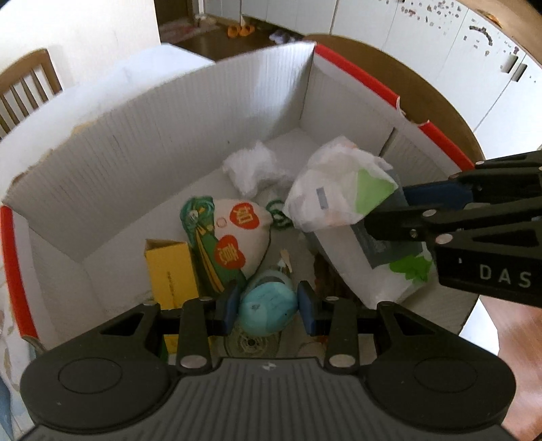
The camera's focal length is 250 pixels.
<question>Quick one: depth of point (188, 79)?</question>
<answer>14.3 cm</answer>
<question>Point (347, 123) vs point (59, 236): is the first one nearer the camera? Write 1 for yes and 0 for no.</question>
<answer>0</answer>
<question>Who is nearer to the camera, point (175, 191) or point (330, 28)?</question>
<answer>point (175, 191)</answer>
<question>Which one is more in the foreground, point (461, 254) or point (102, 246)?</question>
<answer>point (461, 254)</answer>
